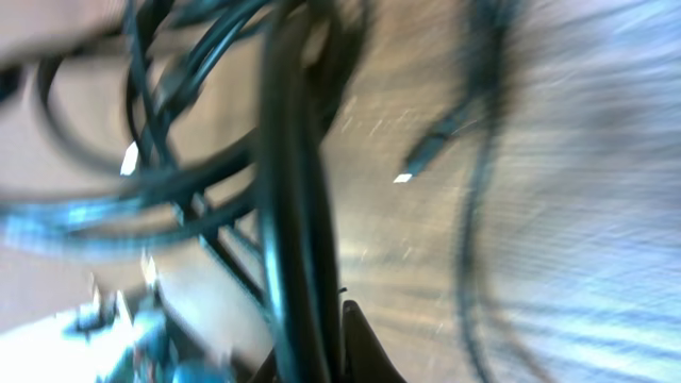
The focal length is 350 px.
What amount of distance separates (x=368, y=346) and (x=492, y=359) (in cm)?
12.0

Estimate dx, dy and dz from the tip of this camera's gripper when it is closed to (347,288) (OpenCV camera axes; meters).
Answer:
(0.006, 0.029, 0.129)

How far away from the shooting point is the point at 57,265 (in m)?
0.679

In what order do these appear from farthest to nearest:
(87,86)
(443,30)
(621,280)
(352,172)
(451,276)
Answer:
(87,86)
(352,172)
(451,276)
(443,30)
(621,280)

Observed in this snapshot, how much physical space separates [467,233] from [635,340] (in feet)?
0.205

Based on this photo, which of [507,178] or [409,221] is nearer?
[507,178]

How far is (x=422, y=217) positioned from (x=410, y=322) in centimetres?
6.6

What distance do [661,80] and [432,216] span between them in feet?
0.293

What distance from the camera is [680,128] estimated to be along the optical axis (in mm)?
90

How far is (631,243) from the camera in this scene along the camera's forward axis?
10.5 centimetres

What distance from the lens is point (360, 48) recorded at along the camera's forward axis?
0.161 metres

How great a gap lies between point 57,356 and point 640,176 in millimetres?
929

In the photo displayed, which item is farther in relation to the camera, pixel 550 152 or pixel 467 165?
pixel 467 165

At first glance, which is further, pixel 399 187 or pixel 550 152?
pixel 399 187

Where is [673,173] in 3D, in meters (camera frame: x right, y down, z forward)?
(0.092, -0.004, 0.094)

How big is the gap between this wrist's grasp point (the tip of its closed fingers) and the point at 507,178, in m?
0.081

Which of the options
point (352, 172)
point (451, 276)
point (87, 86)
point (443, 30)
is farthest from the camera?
point (87, 86)

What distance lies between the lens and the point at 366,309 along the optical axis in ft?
0.702

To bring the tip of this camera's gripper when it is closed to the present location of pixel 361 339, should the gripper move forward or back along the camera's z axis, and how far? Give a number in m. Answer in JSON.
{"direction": "back", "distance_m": 0.027}

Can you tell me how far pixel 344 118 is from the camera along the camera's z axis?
7.17 inches

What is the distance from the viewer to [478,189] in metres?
0.138

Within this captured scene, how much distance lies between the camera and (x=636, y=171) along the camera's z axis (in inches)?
3.91

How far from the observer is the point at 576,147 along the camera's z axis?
0.109 m

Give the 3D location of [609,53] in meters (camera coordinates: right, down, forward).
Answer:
(0.077, -0.038, 0.097)

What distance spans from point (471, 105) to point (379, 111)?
0.046m

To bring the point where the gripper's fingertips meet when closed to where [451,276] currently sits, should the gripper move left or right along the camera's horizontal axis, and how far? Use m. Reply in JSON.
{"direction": "right", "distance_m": 0.053}

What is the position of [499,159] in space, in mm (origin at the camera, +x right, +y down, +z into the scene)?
(60, -11, 128)
